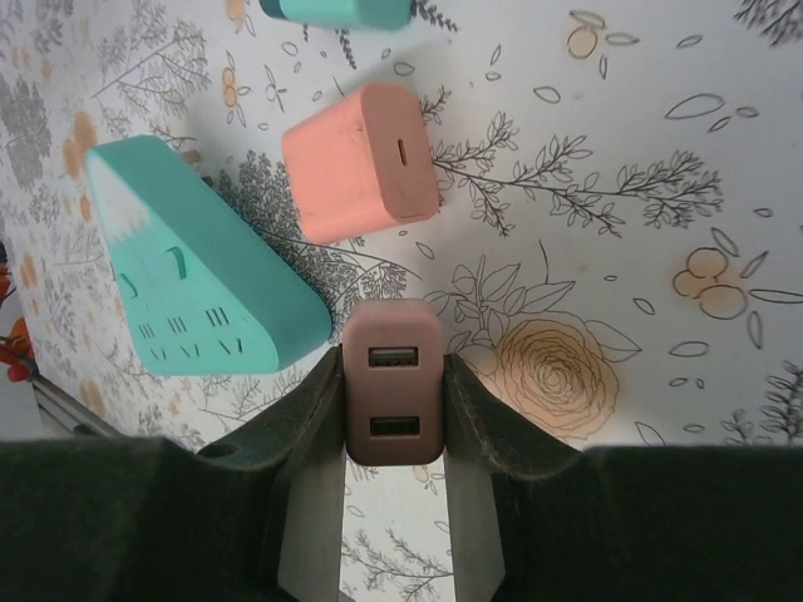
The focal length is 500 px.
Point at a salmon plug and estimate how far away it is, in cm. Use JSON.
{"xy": [356, 161], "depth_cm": 14.4}
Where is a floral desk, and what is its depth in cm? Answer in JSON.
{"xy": [653, 151], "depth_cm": 11.8}
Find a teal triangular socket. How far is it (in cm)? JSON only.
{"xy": [190, 290], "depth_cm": 21.3}
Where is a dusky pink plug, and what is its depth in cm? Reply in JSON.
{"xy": [393, 414], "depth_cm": 12.6}
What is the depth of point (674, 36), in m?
0.110
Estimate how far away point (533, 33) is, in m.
0.130
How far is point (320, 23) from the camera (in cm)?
15.1
